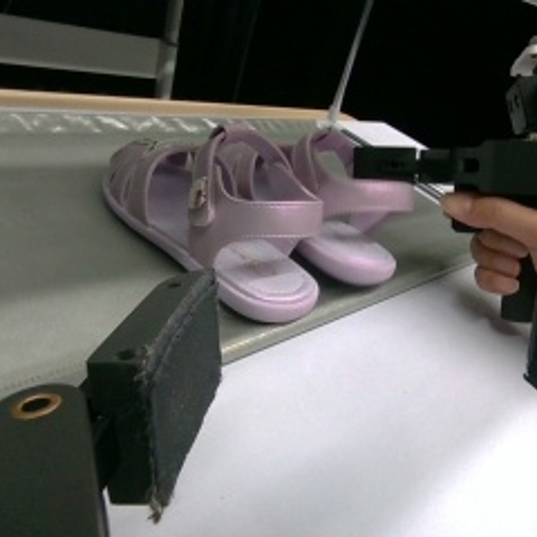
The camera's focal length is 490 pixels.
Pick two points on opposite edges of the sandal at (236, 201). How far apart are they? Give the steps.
Physical span: about 8.5 cm
Edges: (183, 267), (278, 150)
Span in the image = sqrt((278 - 183)^2 + (267 - 150)^2) = 151 px
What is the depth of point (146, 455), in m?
0.072
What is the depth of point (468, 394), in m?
0.264
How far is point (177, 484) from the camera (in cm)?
17.4
